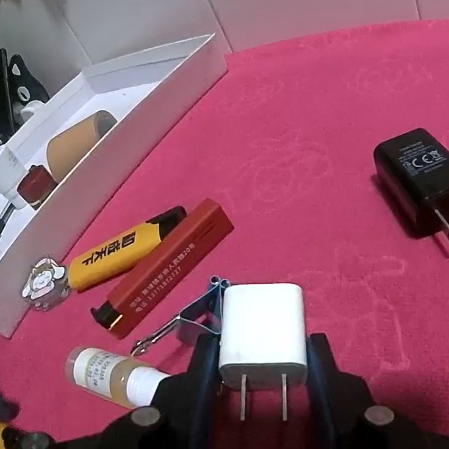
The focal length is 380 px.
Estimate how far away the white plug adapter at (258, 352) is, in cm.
11.5
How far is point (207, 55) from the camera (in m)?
0.294
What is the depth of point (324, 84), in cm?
24.6
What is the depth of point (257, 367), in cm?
10.8
